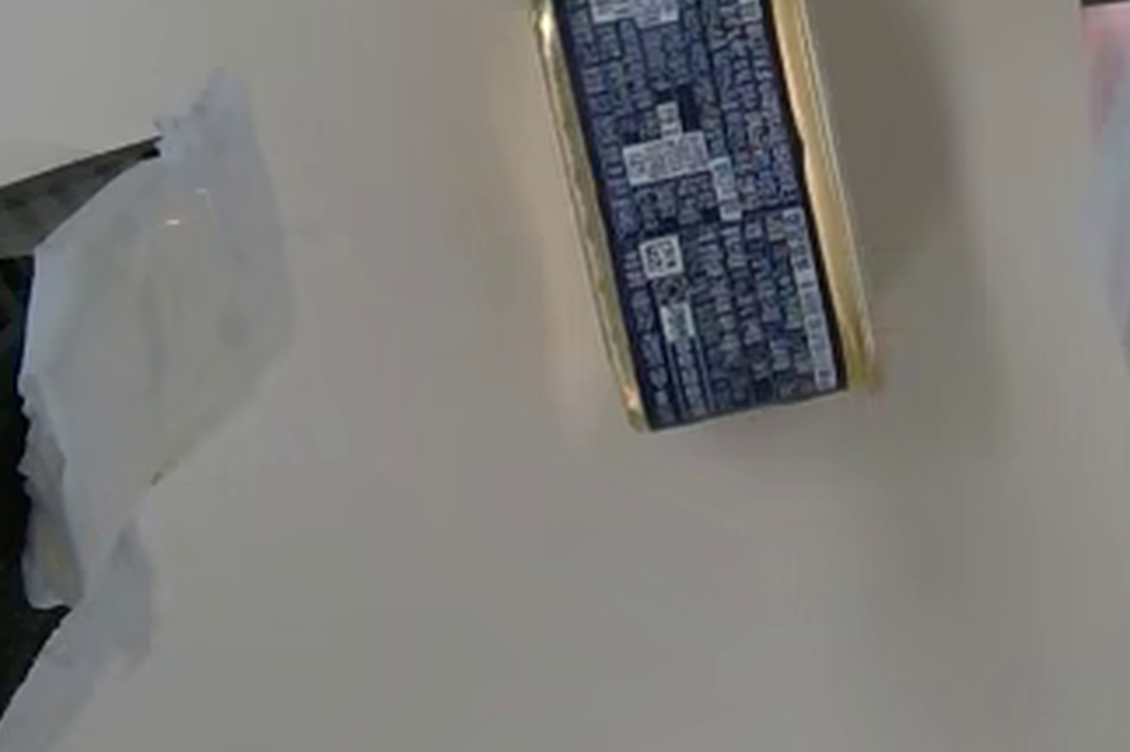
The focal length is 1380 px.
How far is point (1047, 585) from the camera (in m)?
0.32
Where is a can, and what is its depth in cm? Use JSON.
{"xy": [676, 36], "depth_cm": 25.1}
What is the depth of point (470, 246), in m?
0.30
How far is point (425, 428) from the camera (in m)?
0.30
